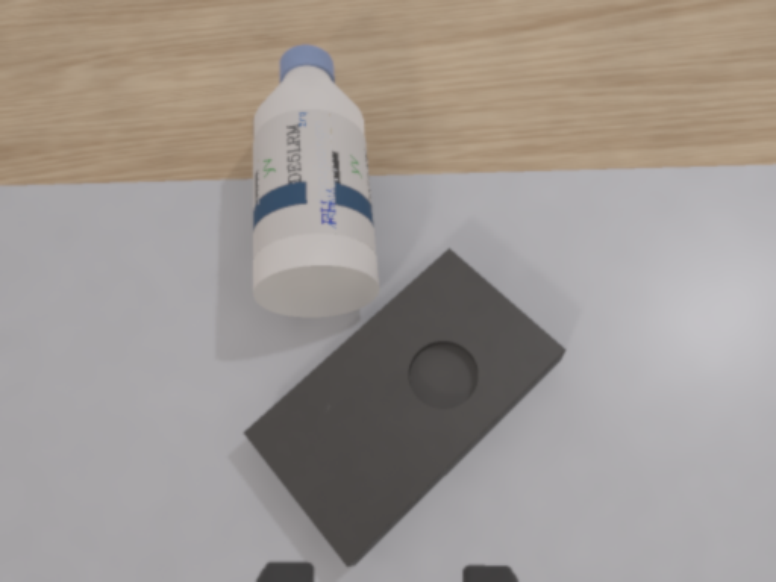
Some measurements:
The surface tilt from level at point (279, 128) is 17 deg.
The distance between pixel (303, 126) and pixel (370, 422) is 5 inches.
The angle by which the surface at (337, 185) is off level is 36 deg.
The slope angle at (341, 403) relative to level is 0 deg.
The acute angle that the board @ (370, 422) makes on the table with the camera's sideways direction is 42 deg.
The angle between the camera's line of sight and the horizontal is 65 deg.
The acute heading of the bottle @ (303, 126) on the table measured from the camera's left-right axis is 85 deg.
